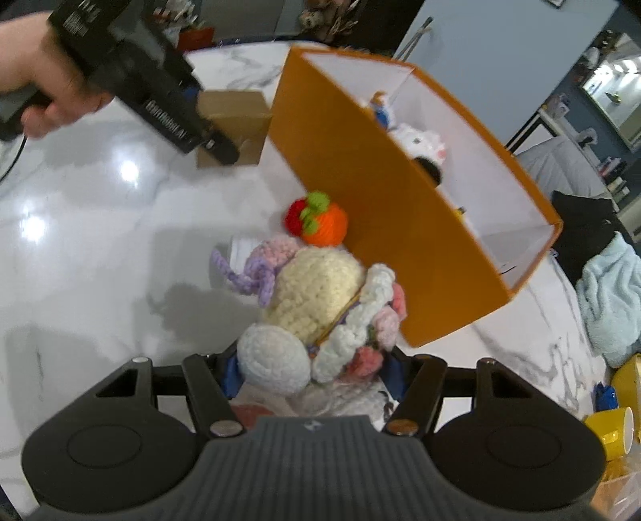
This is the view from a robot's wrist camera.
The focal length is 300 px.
**Pixel [153, 138] and the cream crochet doll at [317, 297]: distance, in cm? Just the number.**
33.2

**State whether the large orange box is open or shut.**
The large orange box is open, showing its white inside and some items in it.

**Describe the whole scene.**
A black gripper holds a bundle of soft crocheted items in cream, white, pink and purple over a white marbled surface. Beside it is an open orange box with a few soft toys inside, with a small brown box nearby. A hand holding a black device reaches in from the upper left, and a light blue cloth and yellow items are at the right.

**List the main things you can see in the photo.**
There is an orange box with white inner walls, a small brown box, a bundle of crocheted items, a black gripper, a hand holding a black device, a light blue cloth and some yellow items.

**Tell me how far into the scene the gold box at [240, 116] sits, measured from the camera. I need it in cm. Just the number.**
18.4

**Tell me how far it is between the orange bin at [381, 209] and pixel [125, 93]. I need it in cm. Just the number.**
19.7

